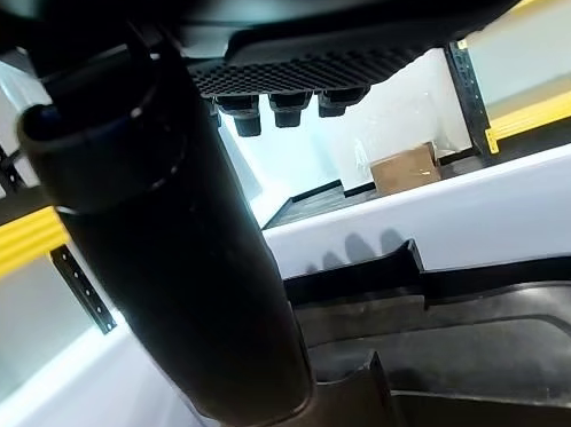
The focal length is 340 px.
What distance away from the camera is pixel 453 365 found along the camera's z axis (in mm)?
167

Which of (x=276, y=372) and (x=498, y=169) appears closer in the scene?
(x=276, y=372)

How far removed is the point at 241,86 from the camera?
73 millimetres

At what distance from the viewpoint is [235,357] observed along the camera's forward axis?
63mm

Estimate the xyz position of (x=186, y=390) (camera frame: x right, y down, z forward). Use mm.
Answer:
(-19, 34, 65)

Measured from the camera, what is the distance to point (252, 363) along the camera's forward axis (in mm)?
65

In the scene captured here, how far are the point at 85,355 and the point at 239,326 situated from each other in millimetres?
195

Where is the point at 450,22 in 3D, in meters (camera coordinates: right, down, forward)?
(0.023, -0.027, 0.051)

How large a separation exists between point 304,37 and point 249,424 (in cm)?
7.4

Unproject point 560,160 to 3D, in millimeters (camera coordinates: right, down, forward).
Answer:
(133, -26, 182)

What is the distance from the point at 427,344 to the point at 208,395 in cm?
15.0

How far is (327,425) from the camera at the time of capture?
154 millimetres

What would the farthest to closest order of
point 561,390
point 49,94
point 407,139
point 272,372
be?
point 407,139 → point 561,390 → point 272,372 → point 49,94

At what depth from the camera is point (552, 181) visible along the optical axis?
184 millimetres

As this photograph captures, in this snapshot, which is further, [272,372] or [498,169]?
[498,169]

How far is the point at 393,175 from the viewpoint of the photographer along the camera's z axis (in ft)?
4.625

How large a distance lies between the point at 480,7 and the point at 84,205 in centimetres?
6.1

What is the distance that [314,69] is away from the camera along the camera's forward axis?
0.064 metres

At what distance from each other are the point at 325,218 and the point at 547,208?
0.122 meters

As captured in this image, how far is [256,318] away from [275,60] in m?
0.046

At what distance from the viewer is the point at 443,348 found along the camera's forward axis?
178mm

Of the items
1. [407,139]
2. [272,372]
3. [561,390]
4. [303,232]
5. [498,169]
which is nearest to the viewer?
[272,372]

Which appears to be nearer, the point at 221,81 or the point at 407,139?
the point at 221,81
